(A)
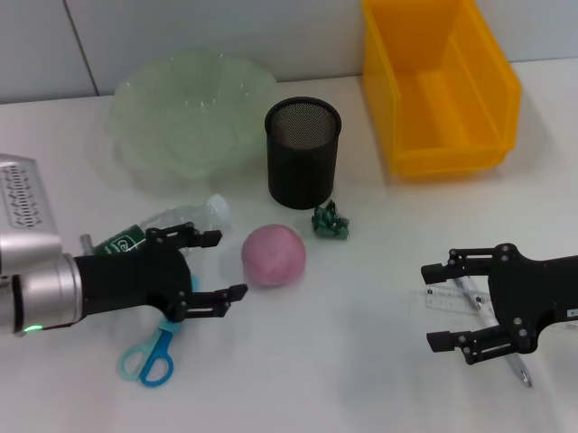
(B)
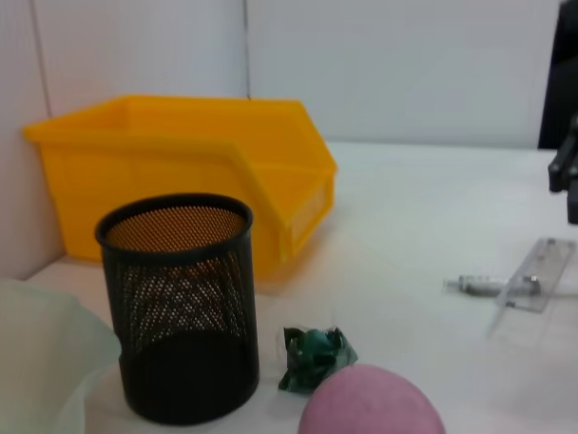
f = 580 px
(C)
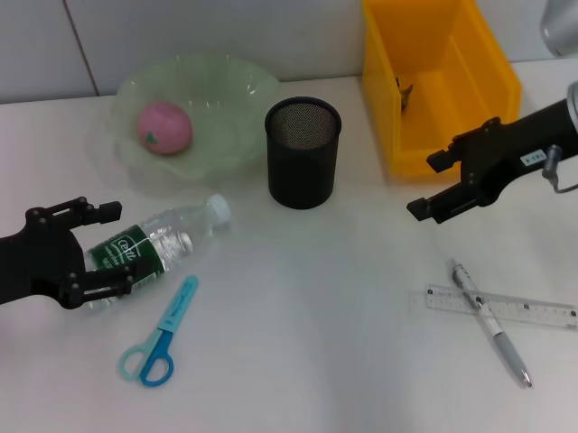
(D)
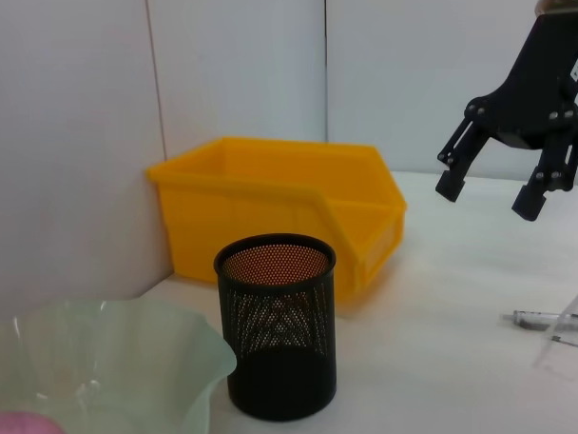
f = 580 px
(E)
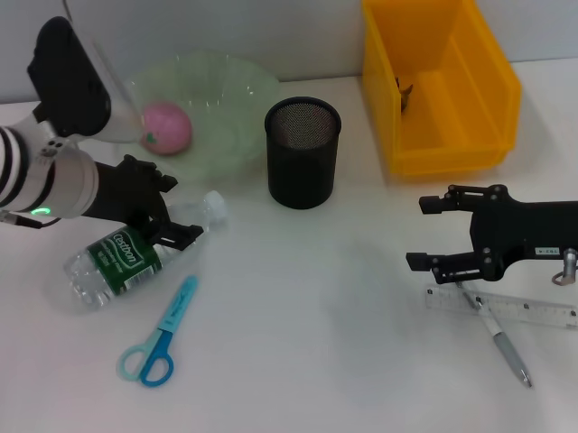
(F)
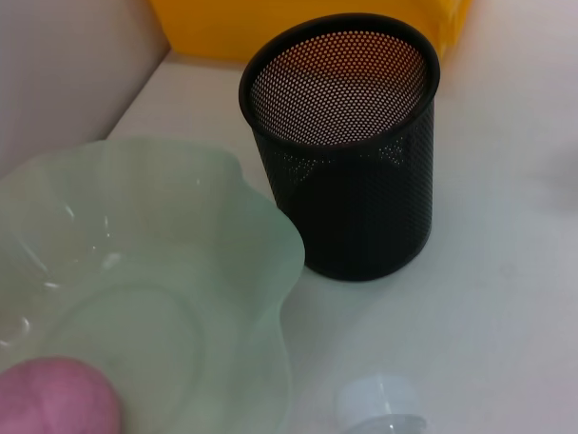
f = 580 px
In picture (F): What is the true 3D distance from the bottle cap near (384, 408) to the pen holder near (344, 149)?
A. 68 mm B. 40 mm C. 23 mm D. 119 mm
D

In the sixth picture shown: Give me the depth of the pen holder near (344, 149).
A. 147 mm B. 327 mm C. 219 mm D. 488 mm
C

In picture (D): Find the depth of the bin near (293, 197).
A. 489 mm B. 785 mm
A

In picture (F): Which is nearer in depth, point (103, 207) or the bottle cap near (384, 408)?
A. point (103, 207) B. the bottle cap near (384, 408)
B

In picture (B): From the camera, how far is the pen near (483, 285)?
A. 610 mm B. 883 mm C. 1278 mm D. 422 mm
D

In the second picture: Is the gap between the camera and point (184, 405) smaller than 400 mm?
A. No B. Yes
B

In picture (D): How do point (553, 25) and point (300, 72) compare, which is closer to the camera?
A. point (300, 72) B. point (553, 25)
B

